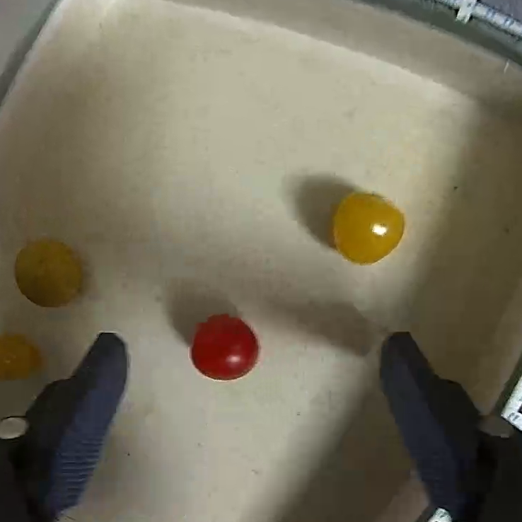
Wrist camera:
Q1. Which image direction, right or left, takes a centred tool away from the yellow fruit at pixel [49, 270]?
A1. Right.

Q2. If objects are stored in an array ordered by image column, with index 0 at the left, which gets index 0: the red tomato at pixel [225, 346] or the yellow fruit at pixel [49, 270]?
A2. The yellow fruit.

